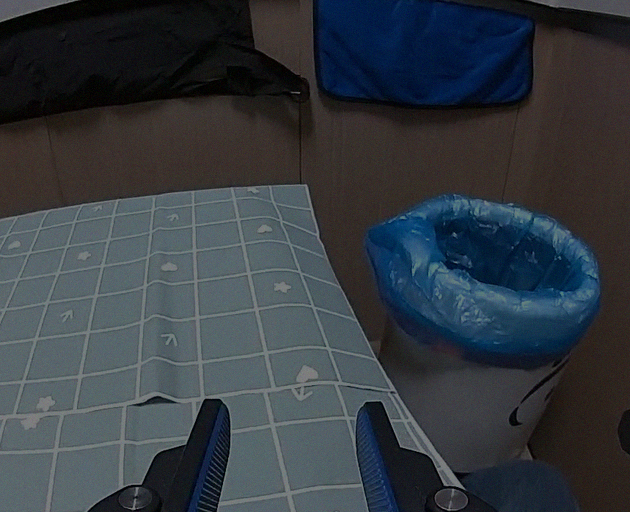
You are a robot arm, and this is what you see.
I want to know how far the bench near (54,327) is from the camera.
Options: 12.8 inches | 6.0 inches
12.8 inches

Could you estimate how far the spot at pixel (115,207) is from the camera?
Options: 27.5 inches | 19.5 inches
19.5 inches

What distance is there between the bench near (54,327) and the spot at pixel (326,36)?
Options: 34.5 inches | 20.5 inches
20.5 inches

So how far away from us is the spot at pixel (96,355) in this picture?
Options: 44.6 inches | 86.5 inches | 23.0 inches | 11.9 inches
11.9 inches

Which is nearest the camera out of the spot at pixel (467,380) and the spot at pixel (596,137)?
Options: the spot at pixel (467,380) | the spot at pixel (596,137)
the spot at pixel (467,380)

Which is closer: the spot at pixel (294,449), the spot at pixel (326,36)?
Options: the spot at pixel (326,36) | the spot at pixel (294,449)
the spot at pixel (294,449)

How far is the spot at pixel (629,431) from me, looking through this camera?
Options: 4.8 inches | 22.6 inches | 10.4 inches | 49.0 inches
4.8 inches

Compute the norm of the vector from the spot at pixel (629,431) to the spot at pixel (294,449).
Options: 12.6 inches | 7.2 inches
7.2 inches

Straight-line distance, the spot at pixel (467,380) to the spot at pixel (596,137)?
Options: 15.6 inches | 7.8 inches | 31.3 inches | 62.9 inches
15.6 inches

